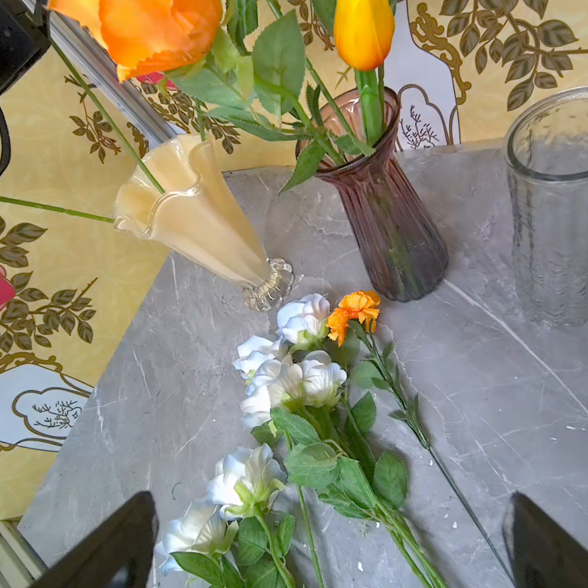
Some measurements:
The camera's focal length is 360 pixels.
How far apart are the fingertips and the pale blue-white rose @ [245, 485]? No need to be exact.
The pale blue-white rose @ [245, 485] sits 338 mm from the gripper's fingertips.
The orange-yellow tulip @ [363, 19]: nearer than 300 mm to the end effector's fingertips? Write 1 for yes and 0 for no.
1
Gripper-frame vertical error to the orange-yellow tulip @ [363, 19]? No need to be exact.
In the end effector's frame, the vertical correction needed to align with the orange-yellow tulip @ [363, 19] is 130 mm up.
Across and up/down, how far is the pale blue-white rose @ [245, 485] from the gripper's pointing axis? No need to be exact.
Aligning the claw with the pale blue-white rose @ [245, 485] in gripper coordinates takes 87 mm left and 252 mm down.
